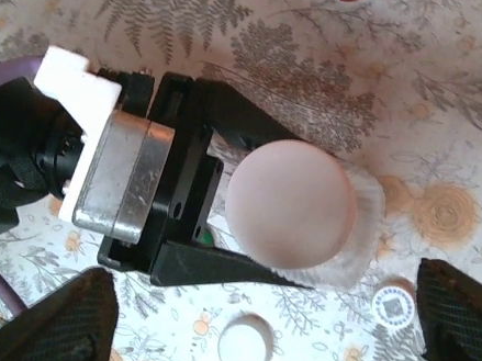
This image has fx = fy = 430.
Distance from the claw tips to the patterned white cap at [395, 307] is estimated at 28 mm.
